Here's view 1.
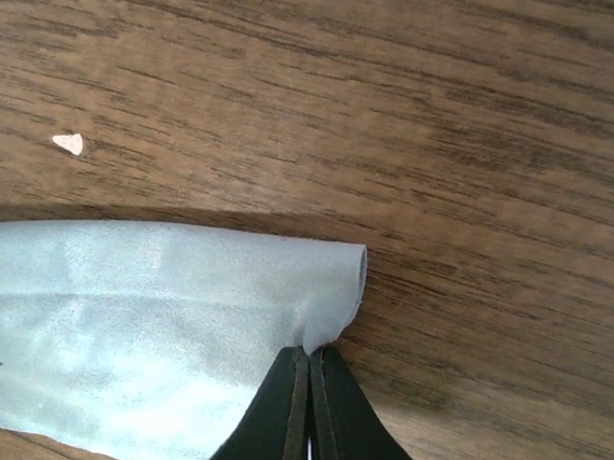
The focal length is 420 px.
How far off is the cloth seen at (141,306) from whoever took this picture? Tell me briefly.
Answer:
That's 0.099 metres.
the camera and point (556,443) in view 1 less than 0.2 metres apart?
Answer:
yes
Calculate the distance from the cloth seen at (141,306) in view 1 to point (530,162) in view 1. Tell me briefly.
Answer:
The distance is about 0.089 metres.
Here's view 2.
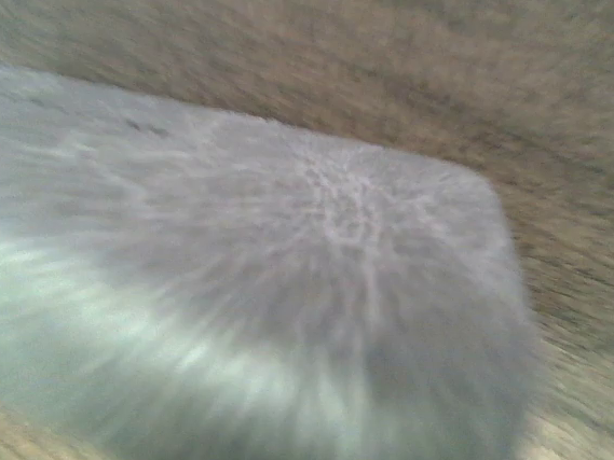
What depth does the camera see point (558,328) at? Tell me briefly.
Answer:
Roughly 0.095 metres.
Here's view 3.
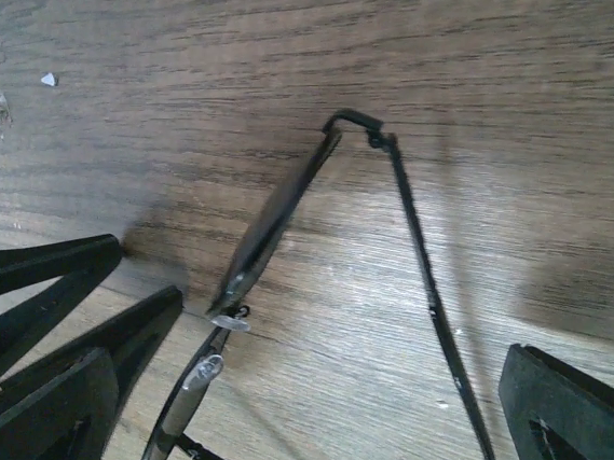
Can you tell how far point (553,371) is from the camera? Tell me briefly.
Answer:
Somewhere near 0.079 metres.
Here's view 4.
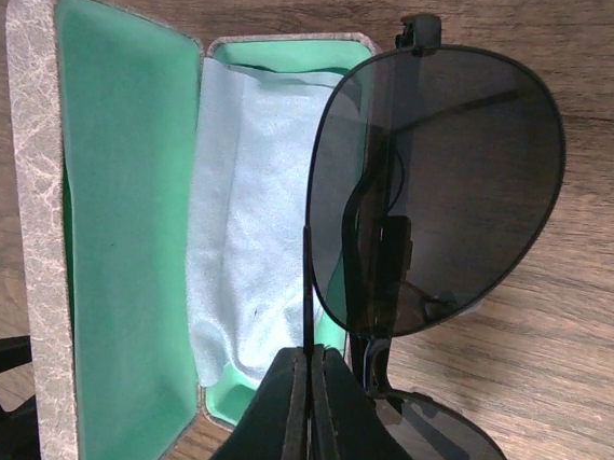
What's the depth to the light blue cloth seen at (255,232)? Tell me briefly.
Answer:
Close to 0.167 metres.
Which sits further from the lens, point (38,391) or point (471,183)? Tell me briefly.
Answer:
point (38,391)
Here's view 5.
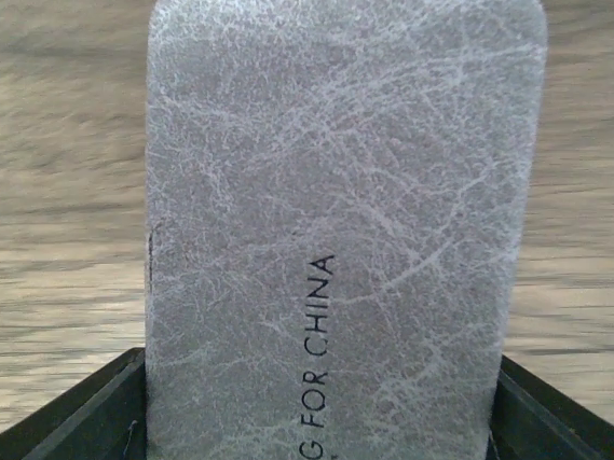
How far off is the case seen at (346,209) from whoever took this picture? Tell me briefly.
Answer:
Around 0.073 metres.
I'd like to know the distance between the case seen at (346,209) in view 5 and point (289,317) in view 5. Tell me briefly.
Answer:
Close to 0.022 metres.
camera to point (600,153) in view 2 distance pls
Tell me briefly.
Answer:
Point (600,153) in view 2 sits about 0.087 metres away.
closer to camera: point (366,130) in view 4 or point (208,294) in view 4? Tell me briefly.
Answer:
Point (366,130) in view 4 is in front.
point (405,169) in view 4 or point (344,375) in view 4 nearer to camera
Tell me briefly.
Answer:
Point (344,375) in view 4 is in front.
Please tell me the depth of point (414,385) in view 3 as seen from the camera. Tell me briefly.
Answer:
Roughly 0.132 metres.
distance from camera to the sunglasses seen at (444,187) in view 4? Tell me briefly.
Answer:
The depth is 0.098 metres.
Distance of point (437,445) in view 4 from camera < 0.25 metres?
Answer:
yes
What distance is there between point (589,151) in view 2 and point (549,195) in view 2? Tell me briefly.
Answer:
About 0.012 metres.
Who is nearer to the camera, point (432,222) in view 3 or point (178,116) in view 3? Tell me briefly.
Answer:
Closer: point (432,222) in view 3
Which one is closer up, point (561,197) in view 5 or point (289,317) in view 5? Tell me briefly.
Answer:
That's point (289,317) in view 5.
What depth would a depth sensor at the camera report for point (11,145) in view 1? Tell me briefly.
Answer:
Estimated at 0.099 metres.
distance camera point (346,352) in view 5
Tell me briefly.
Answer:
Roughly 0.077 metres.
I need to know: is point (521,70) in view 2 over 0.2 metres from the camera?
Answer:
no
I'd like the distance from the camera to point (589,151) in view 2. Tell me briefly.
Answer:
0.088 metres, roughly.
